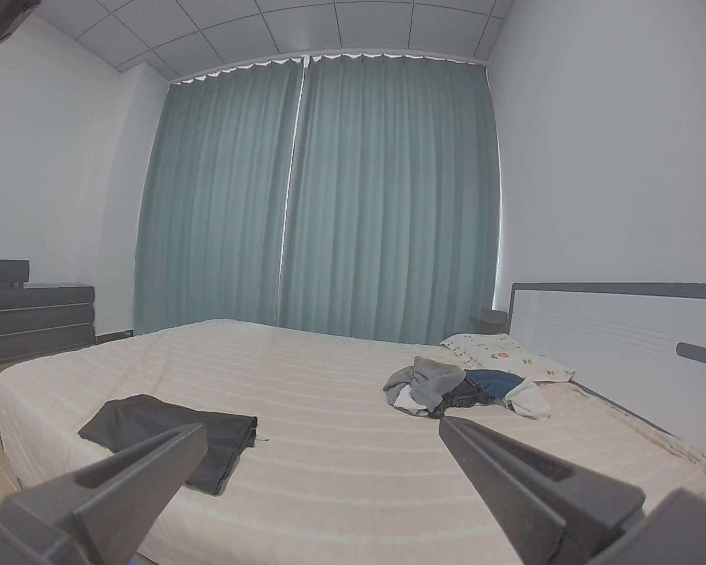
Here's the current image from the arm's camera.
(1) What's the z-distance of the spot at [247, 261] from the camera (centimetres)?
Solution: 202 cm
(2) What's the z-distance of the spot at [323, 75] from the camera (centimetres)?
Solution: 199 cm
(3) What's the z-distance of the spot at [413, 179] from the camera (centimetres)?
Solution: 195 cm
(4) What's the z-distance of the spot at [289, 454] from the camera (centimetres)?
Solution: 44 cm
